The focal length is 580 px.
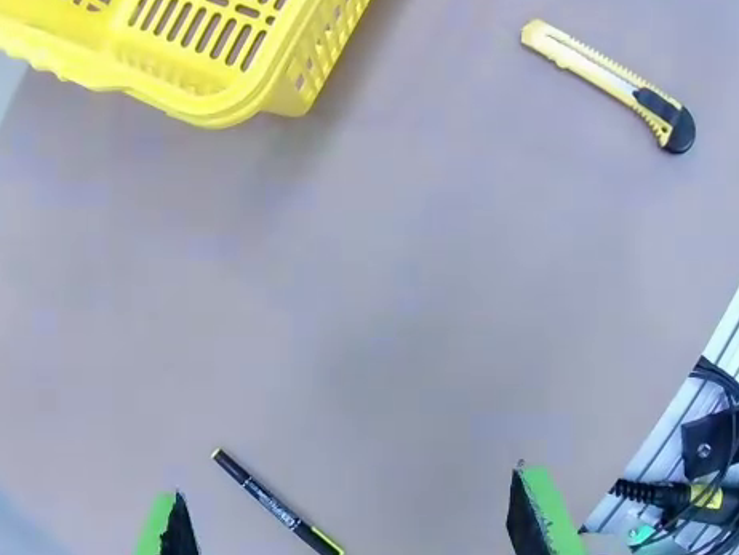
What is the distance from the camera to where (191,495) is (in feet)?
1.432

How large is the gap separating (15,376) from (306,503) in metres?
0.288

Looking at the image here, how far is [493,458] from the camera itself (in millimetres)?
408

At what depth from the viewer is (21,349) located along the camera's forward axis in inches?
17.59

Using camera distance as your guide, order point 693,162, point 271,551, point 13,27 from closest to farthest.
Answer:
point 13,27 < point 693,162 < point 271,551

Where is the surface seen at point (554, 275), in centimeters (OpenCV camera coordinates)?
(13.1, -0.2, 39.6)

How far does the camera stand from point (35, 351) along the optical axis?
445 mm

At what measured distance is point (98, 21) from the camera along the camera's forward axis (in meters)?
0.395

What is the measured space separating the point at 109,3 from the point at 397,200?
28.0cm

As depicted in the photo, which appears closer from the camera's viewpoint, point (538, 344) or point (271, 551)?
point (538, 344)

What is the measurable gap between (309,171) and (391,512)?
0.862 feet

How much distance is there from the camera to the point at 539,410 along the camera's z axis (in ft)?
1.319

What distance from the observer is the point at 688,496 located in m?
0.507

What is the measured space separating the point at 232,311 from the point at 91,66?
232 mm

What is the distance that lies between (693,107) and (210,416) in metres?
0.441

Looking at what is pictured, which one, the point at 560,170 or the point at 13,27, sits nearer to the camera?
the point at 13,27

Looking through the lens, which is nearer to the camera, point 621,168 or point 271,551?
point 621,168

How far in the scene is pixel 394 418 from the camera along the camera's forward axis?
0.414m

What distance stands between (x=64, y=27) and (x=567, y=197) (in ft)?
1.261

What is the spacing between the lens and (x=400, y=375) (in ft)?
1.350

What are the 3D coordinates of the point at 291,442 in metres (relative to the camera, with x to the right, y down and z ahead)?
(-0.058, 0.125, 0.424)

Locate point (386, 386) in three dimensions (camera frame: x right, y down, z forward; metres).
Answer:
(0.013, 0.078, 0.413)

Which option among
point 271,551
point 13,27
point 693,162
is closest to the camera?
point 13,27
